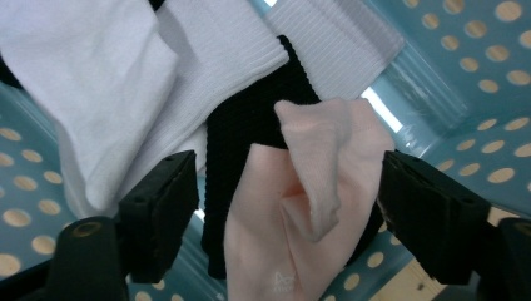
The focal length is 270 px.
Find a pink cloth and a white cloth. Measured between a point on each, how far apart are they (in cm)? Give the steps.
Pink cloth: at (281, 198), depth: about 11.9 cm
White cloth: at (90, 59), depth: about 13.6 cm
Offset in the image plane: about 11.6 cm
Depth offset = 13.6 - 11.9 = 1.7 cm
Straight-line distance = sqrt(offset in the image plane^2 + depth offset^2) = sqrt(11.6^2 + 1.7^2) = 11.7 cm
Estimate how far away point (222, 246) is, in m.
0.140
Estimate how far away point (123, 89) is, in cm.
12.8
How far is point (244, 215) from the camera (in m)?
0.118
